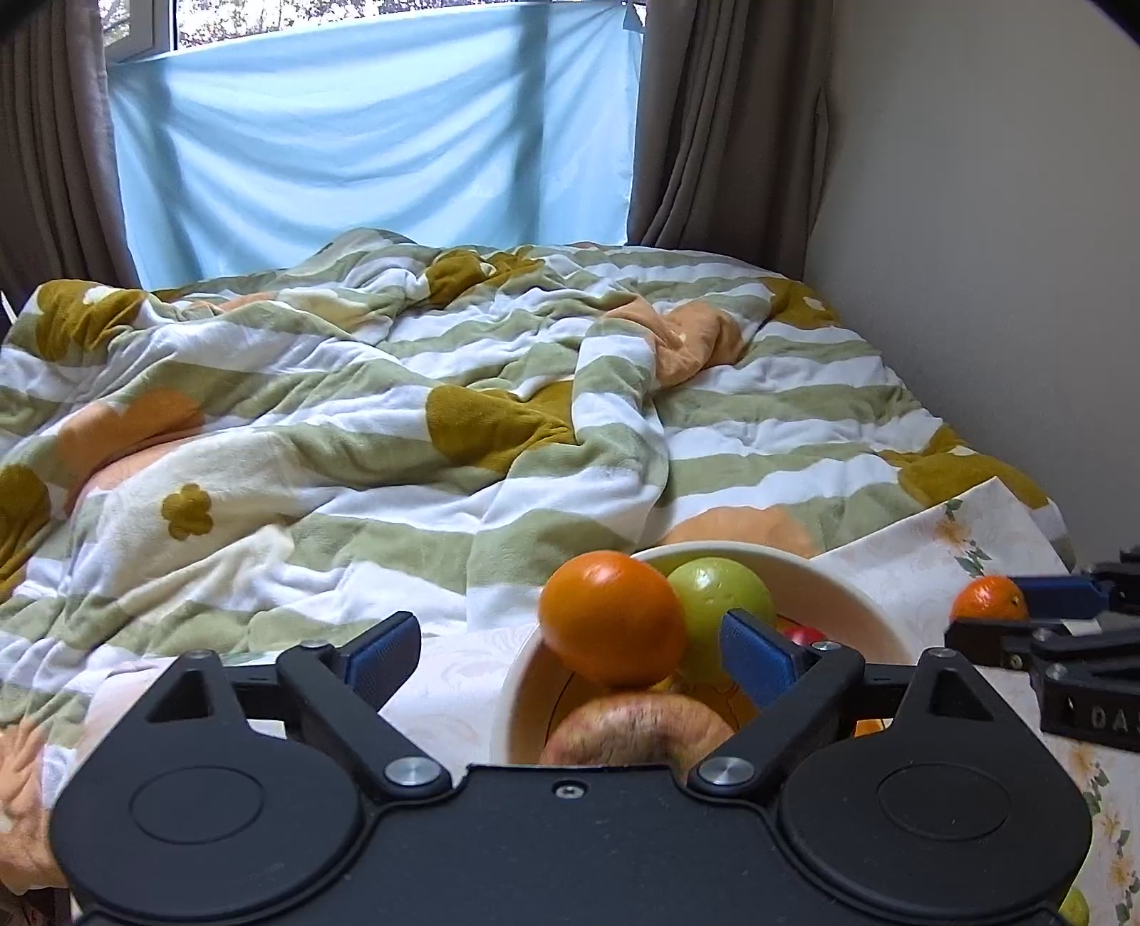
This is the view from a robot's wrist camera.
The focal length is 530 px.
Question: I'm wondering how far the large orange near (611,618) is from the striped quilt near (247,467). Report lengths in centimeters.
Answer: 49.6 cm

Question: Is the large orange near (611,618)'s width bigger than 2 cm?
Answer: Yes

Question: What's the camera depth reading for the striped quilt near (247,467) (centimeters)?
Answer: 50.1 cm

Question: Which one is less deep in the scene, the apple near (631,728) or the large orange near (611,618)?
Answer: The apple

